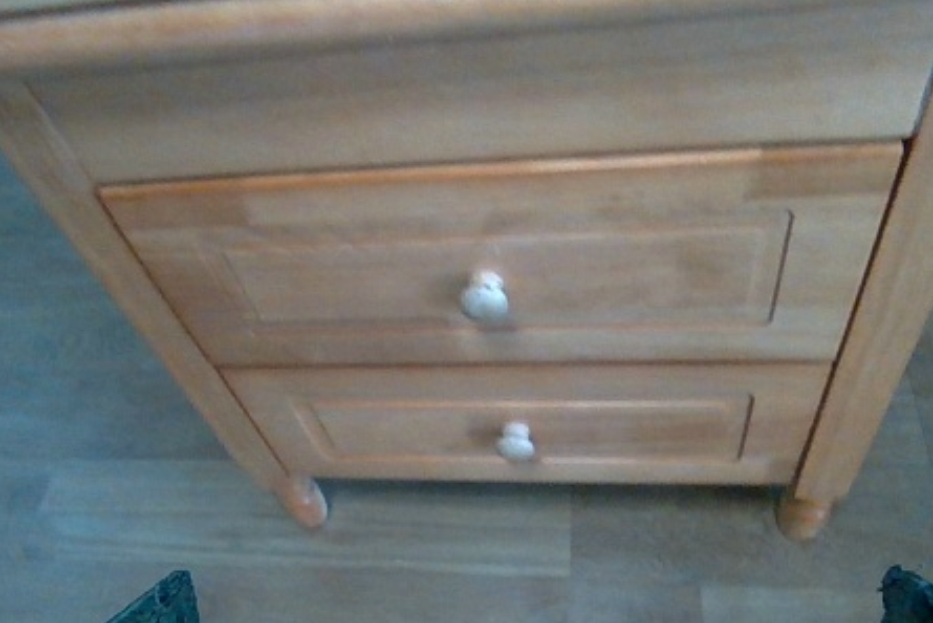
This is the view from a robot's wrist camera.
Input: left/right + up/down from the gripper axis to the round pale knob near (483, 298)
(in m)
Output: right by 0.005 m and down by 0.092 m
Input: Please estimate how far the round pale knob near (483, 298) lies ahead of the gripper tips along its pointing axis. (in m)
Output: 0.308 m
